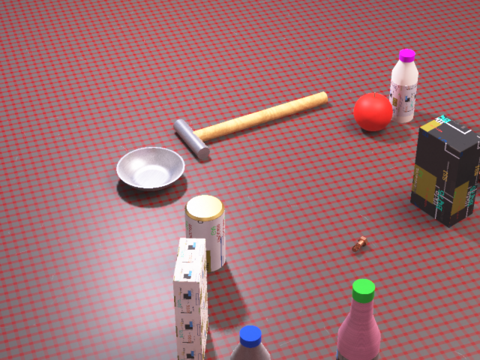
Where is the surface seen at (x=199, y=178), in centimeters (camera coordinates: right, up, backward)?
(-7.6, 0.4, -197.5)

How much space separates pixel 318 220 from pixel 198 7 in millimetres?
838

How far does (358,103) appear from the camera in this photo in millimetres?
2067

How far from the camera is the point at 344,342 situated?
1445 millimetres

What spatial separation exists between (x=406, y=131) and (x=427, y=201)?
0.258 metres

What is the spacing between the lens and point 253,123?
209.5cm

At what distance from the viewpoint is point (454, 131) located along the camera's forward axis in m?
1.799

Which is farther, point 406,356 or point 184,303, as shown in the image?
point 406,356

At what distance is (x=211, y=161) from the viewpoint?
2.017 meters

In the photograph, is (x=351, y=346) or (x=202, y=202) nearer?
(x=351, y=346)

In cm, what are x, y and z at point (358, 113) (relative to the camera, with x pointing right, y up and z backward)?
(23.6, 13.2, -206.2)

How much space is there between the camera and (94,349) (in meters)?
1.629

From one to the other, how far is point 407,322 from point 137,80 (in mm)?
879

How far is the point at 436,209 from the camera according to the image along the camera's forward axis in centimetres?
186.3

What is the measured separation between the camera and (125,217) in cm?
188.3

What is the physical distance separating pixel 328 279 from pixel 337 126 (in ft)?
1.489

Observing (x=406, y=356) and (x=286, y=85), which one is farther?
(x=286, y=85)

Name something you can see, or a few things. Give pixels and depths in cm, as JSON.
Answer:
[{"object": "box", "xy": [190, 299], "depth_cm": 150.8}, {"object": "bottle", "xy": [403, 87], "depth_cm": 206.6}]
